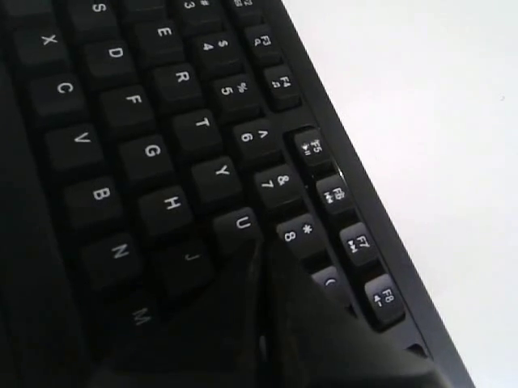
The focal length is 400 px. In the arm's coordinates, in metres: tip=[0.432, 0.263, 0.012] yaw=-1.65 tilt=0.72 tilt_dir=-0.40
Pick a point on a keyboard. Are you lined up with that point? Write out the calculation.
Keyboard: pixel (173, 135)
Going straight down, the gripper lands at: (257, 290)
Offset right in the picture ≈ -0.029 m
Offset up in the picture ≈ 0.050 m
Picture right, in the arm's axes = (cos(yaw), sin(yaw)) = (cos(-1.65), sin(-1.65)) = (-0.079, -0.997)
Picture up, in the arm's axes = (-sin(yaw), cos(yaw)) = (0.997, -0.079)
Move = offset right × picture right + offset up × picture up = -0.029 × (-0.079, -0.997) + 0.050 × (0.997, -0.079) = (0.052, 0.025) m
Goal = tip + move = (0.432, 0.263) + (0.052, 0.025) = (0.484, 0.288) m
Distance to move = √(0.052² + 0.025²) = 0.058 m
Lined up (within 0.02 m)? 0.058 ≥ 0.02, so no
